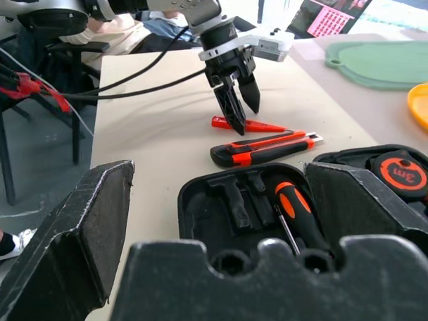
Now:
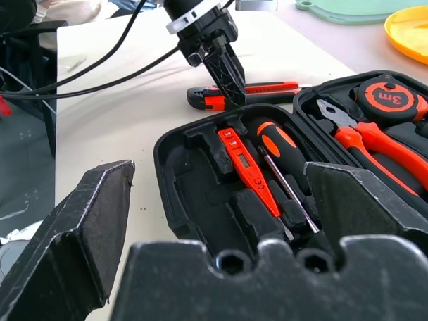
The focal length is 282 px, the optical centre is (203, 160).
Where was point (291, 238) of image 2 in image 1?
hidden
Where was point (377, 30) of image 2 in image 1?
[402, 99]
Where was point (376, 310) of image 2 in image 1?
on the gripper
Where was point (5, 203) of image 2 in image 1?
[22, 200]
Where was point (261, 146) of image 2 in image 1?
[277, 205]
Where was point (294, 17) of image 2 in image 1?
[321, 73]
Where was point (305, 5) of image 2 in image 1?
[333, 64]
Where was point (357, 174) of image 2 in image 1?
on the gripper
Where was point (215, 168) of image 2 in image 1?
[232, 220]
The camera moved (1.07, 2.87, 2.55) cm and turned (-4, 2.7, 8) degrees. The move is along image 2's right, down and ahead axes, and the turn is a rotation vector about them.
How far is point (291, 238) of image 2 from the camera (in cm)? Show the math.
In image 1: hidden, so can't triangulate
Depth ≈ 20.0 cm
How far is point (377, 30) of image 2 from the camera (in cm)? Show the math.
In image 1: (402, 99)
Lens distortion: small
Without the rotation = (402, 99) rotated by (4, -2.7, -8) degrees = (375, 54)
Shift in y = 54 − 30 = 24 px
Pixels from centre = 54 − 160 = -106 px
Depth = (focal length × move down − pixels from centre × move ahead) / shift = (282 × 2.87 − (-106) × 2.55) / 24 = (809.34 − (-270.3)) / 24 = 1079.64 / 24 = 45.0 cm
